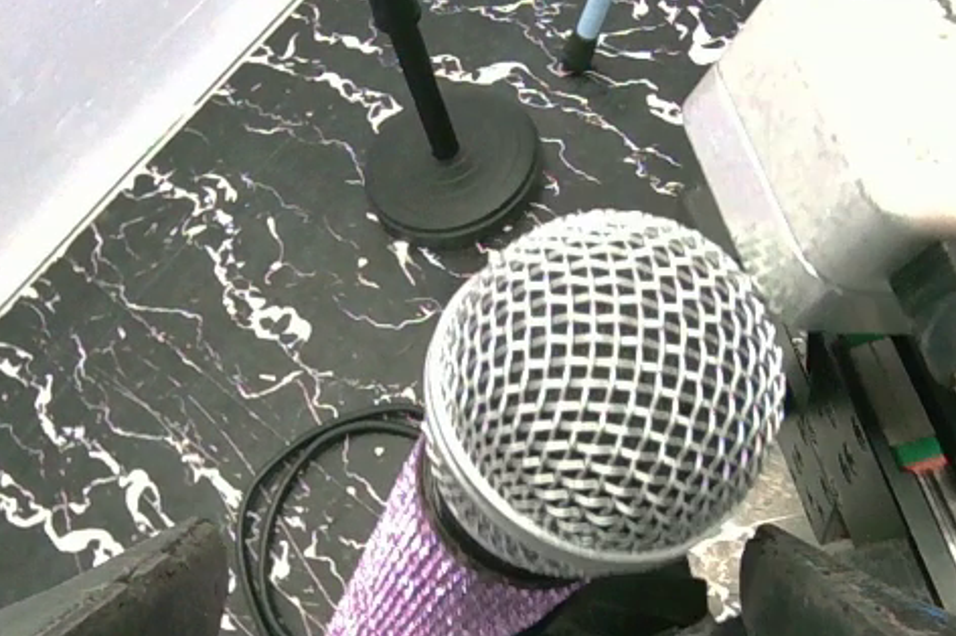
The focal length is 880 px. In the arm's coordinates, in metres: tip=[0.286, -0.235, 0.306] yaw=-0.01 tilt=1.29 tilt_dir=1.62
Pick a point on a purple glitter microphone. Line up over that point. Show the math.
Purple glitter microphone: pixel (602, 385)
Where the gripper would land: (480, 534)
Gap right in the picture ≈ 0.025 m
Gap up in the picture ≈ 0.003 m
Picture right, in the arm's axes = (cos(yaw), sin(yaw)) = (cos(-0.01), sin(-0.01)) = (1.000, -0.010)
Picture up, in the arm's axes = (-sin(yaw), cos(yaw)) = (0.010, 1.000)
Move = gap right × picture right + gap up × picture up = 0.025 × (1.000, -0.010) + 0.003 × (0.010, 1.000) = (0.025, 0.003) m
Target = tip + move = (0.286, -0.235) + (0.025, 0.003) = (0.311, -0.232) m
Length of the move = √(0.025² + 0.003²) = 0.025 m
Lined up to begin with (within 0.02 m)? 0.025 ≥ 0.02, so no
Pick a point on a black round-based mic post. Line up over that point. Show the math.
Black round-based mic post: pixel (454, 156)
Where the gripper would land: (480, 534)
Gap right in the picture ≈ -0.077 m
Gap up in the picture ≈ 0.317 m
Picture right, in the arm's axes = (cos(yaw), sin(yaw)) = (cos(-0.01), sin(-0.01)) = (1.000, -0.010)
Picture up, in the arm's axes = (-sin(yaw), cos(yaw)) = (0.010, 1.000)
Move = gap right × picture right + gap up × picture up = -0.077 × (1.000, -0.010) + 0.317 × (0.010, 1.000) = (-0.074, 0.318) m
Target = tip + move = (0.286, -0.235) + (-0.074, 0.318) = (0.212, 0.083) m
Length of the move = √((-0.074)² + 0.318²) = 0.326 m
Lined up to begin with (within 0.02 m)? 0.326 ≥ 0.02, so no
